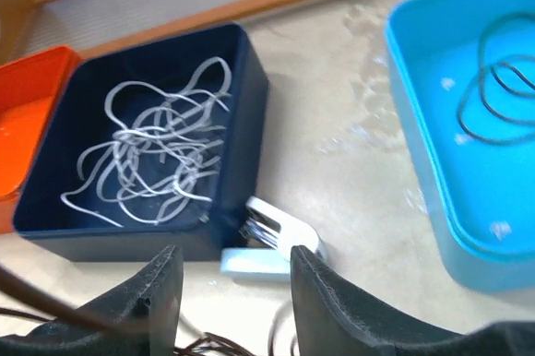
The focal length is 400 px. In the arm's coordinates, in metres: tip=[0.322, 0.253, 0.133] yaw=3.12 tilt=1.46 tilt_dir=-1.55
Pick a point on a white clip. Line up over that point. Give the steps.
White clip: pixel (274, 228)
Where the gripper would land: (314, 333)
Gap right in the image ≈ -0.016 m
Gap up in the image ≈ 0.068 m
Image right, in the arm's axes = (cos(yaw), sin(yaw)) = (cos(3.12), sin(3.12)) = (-1.000, 0.022)
Image up, in the arm's axes = (-sin(yaw), cos(yaw)) = (-0.022, -1.000)
Move = gap right × image right + gap up × image up = -0.016 × (-1.000, 0.022) + 0.068 × (-0.022, -1.000) = (0.015, -0.068) m
New position = tip + move = (0.322, 0.253) + (0.015, -0.068) = (0.337, 0.185) m
Distance to move = √(0.015² + (-0.068)²) = 0.070 m
Already lined up (within 0.02 m)? 0.070 ≥ 0.02, so no
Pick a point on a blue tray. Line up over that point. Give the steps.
Blue tray: pixel (160, 63)
Where the gripper would land: (314, 333)
Gap right in the image ≈ -0.111 m
Gap up in the image ≈ 0.253 m
Image right, in the arm's axes = (cos(yaw), sin(yaw)) = (cos(3.12), sin(3.12)) = (-1.000, 0.022)
Image up, in the arm's axes = (-sin(yaw), cos(yaw)) = (-0.022, -1.000)
Move = gap right × image right + gap up × image up = -0.111 × (-1.000, 0.022) + 0.253 × (-0.022, -1.000) = (0.105, -0.255) m
New position = tip + move = (0.322, 0.253) + (0.105, -0.255) = (0.427, -0.002) m
Distance to move = √(0.105² + (-0.255)²) = 0.276 m
Already lined up (within 0.02 m)? 0.276 ≥ 0.02, so no
